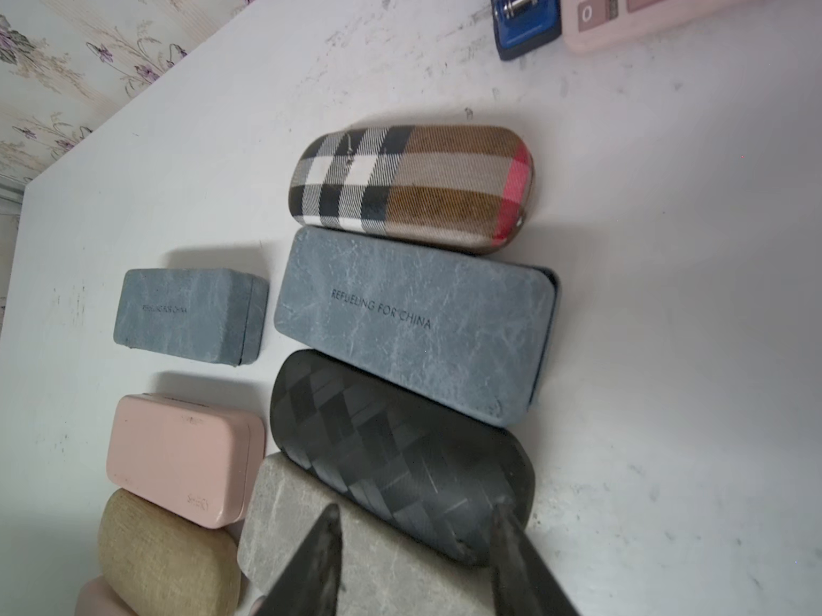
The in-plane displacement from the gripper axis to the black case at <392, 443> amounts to 0.7 centimetres to the left and 3.7 centimetres down.
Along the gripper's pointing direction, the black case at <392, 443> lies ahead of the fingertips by 6.4 centimetres.
